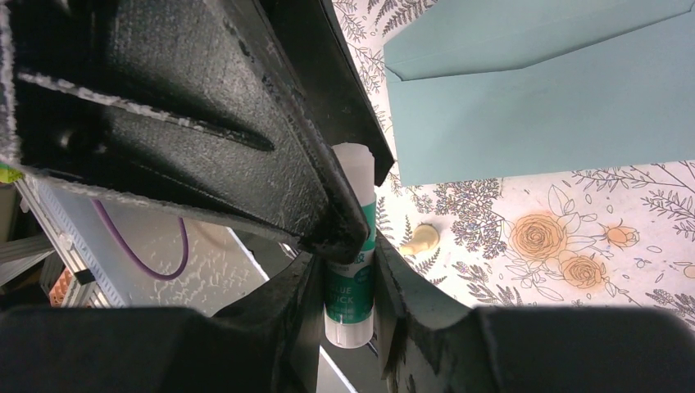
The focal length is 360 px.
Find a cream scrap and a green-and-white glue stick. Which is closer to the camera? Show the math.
Cream scrap: pixel (420, 240), depth ≈ 33.6 cm
Green-and-white glue stick: pixel (347, 274), depth ≈ 12.3 cm
Depths: 12.3 < 33.6
Answer: green-and-white glue stick
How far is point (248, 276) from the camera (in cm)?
46.2
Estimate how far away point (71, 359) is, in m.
0.031
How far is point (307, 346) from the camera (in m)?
0.092
